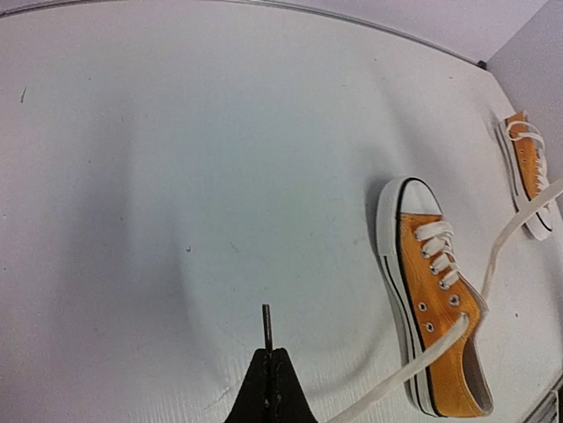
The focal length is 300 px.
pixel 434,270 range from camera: 236 mm
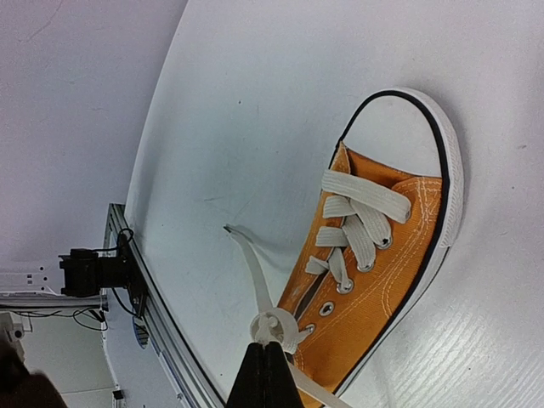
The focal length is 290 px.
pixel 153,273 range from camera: 486 mm
